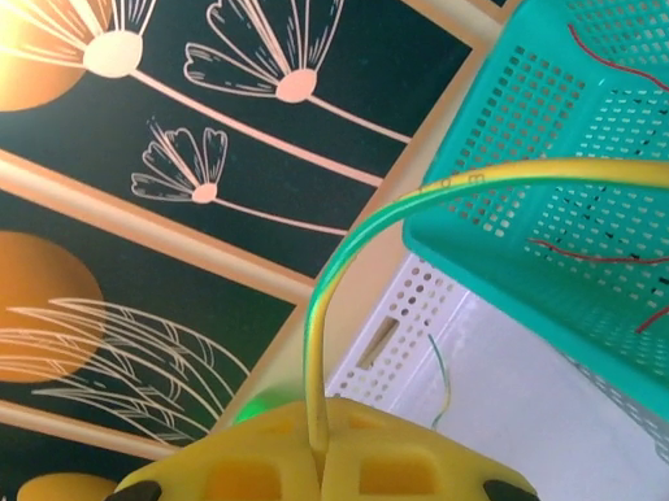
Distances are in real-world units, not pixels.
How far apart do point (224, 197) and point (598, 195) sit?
35.9cm

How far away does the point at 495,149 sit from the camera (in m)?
0.496

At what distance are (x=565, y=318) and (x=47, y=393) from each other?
636mm

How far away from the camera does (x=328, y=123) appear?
522 millimetres

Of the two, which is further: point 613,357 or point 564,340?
point 564,340

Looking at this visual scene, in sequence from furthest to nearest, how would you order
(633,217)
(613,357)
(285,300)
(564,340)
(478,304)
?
(285,300)
(478,304)
(633,217)
(564,340)
(613,357)

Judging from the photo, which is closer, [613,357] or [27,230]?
[613,357]

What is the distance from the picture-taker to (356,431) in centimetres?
7.8

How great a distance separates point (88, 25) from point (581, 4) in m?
0.422

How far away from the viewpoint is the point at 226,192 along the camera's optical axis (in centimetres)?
54.4

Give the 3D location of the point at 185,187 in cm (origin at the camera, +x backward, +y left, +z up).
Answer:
(-53.4, 15.8, 6.7)

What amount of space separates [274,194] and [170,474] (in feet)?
1.638

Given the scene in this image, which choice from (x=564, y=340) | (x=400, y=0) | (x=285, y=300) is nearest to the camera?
(x=564, y=340)

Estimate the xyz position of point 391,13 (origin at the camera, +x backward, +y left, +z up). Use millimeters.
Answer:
(-474, -53, 221)

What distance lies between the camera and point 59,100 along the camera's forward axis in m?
0.466

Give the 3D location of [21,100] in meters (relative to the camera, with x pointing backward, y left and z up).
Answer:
(-0.461, 0.294, 0.141)

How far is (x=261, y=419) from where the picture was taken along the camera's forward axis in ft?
0.266

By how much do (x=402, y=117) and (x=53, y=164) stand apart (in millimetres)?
357

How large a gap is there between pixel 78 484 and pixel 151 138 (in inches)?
22.72

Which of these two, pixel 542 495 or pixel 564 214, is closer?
pixel 542 495

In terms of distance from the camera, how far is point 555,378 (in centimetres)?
41.7

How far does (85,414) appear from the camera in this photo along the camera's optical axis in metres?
0.688

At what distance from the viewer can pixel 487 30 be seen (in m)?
0.496
